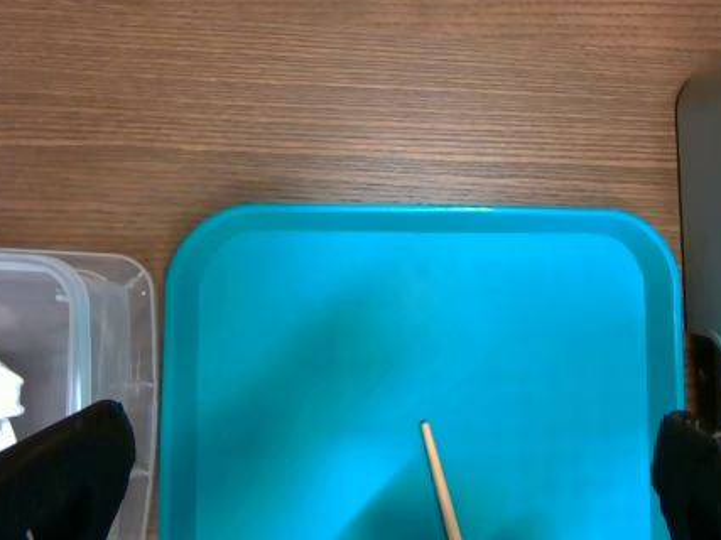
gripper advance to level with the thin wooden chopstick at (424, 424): 17cm
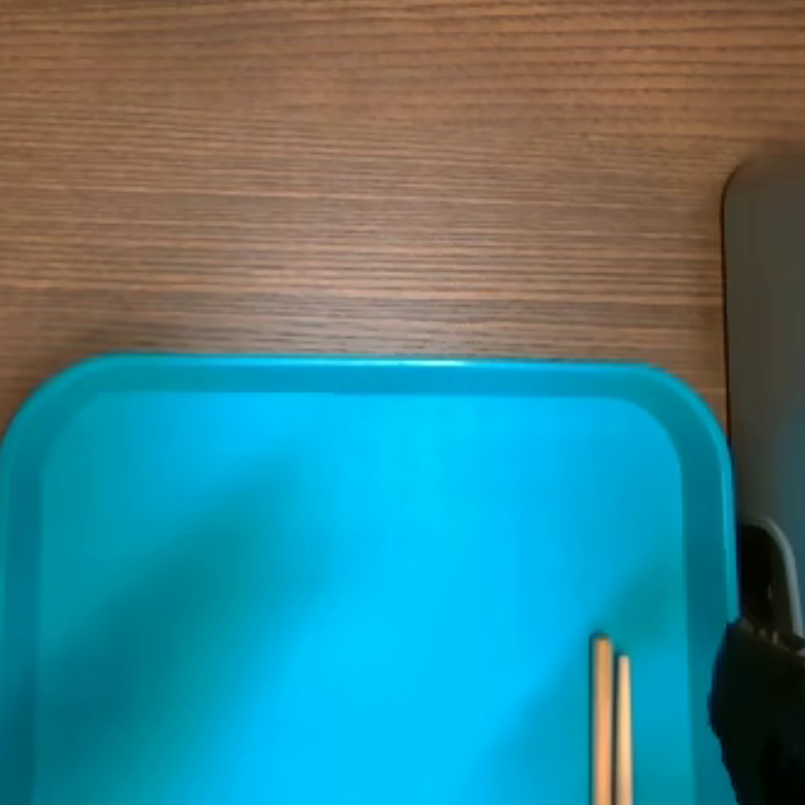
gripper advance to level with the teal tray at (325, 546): 19cm
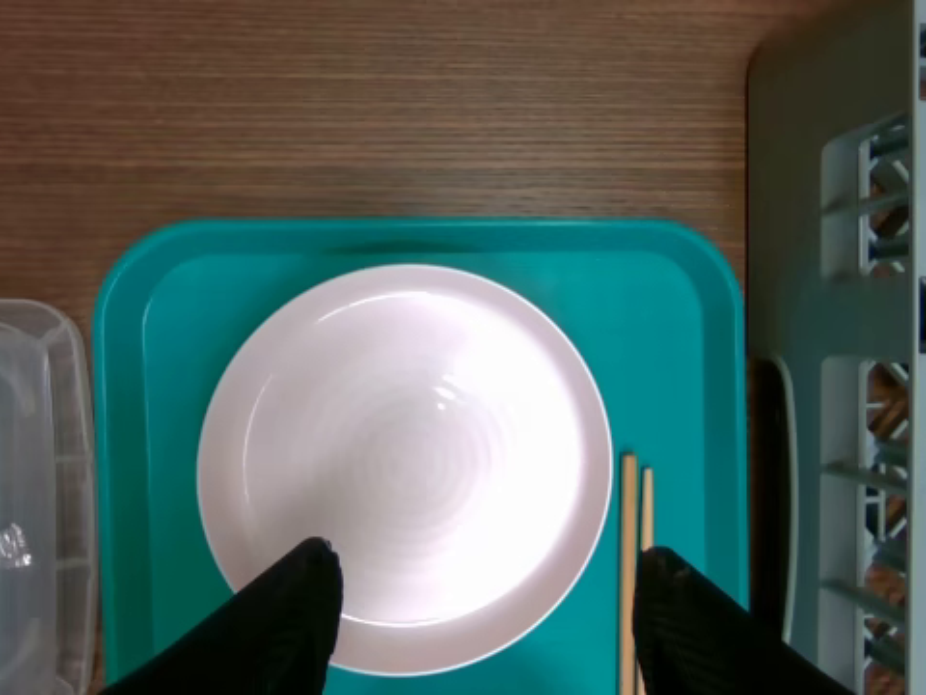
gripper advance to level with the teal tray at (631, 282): 23cm
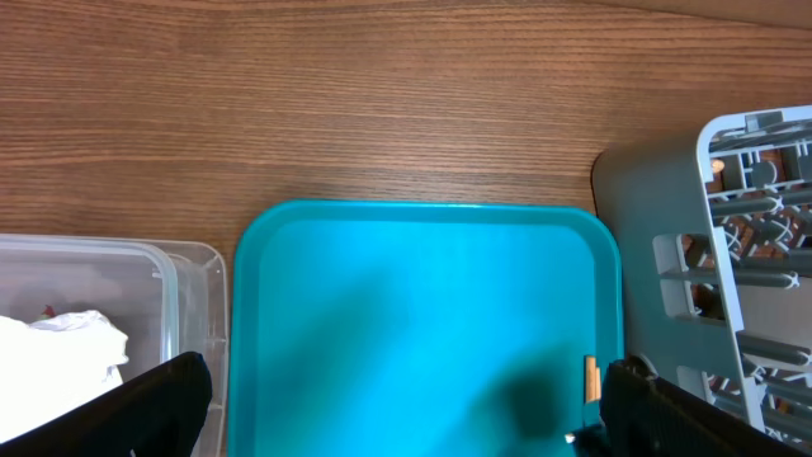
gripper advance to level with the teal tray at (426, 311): 19cm
